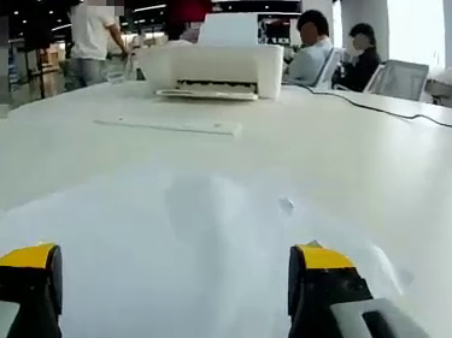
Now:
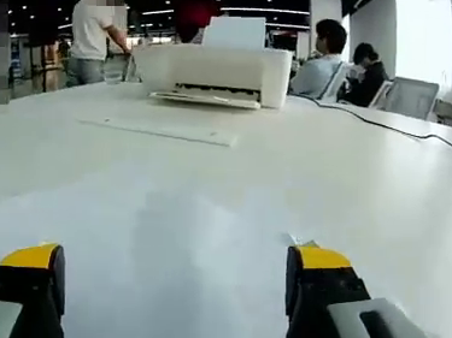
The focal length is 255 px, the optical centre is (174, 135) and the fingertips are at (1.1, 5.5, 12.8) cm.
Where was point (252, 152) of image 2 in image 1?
[253, 143]
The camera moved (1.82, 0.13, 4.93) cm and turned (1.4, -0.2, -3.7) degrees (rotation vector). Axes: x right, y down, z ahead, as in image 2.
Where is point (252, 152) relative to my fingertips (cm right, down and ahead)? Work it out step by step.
Same point in image 1: (253, 143)
Lens distortion: small
Corrected for the turn = (253, 143) rotated by (-1.4, 0.2, 3.7) degrees = (253, 154)
Shift in y = 154 - 152 = 2 px, too small to triangulate
Depth: about 32.3 cm
Right of the camera: about 10.3 cm
Down from the camera: about 2.2 cm
Offset = (right, down, depth) - fingertips = (10.3, 2.2, 32.3) - (1.1, 5.5, 12.8) = (9.2, -3.3, 19.5) cm
Between the fingers? no
